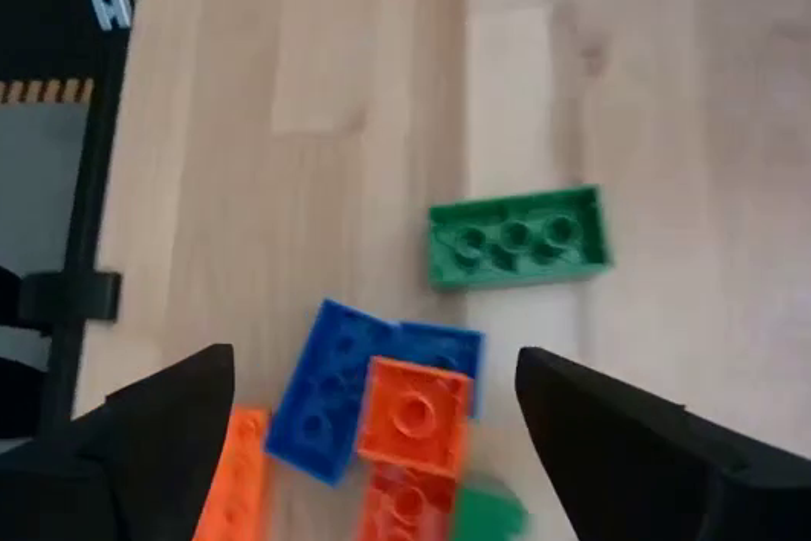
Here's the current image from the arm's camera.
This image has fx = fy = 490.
Query: What's the actual width across the small orange studded plastic brick at (416, 410)?
Result: 0.033 m
Query: how far is it the small orange studded plastic brick at (416, 410) to the blue block at (310, 437)
Result: 0.049 m
Query: Measured side to side, is the green block at (524, 239) larger than 0.01 m?
Result: yes
Query: Compute the depth of the blue block at (310, 437) in camera coordinates.
Result: 0.193 m
